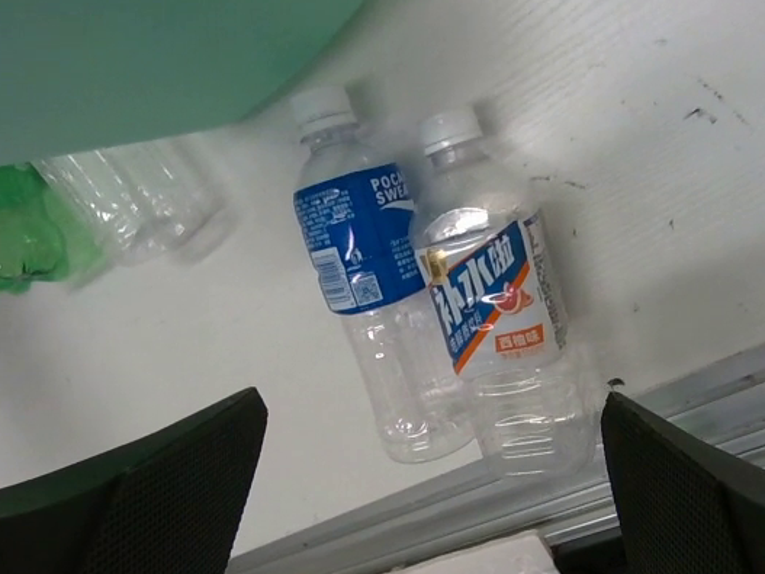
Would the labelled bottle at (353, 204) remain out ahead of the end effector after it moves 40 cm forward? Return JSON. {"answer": false}
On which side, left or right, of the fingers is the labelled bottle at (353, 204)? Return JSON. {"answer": "left"}
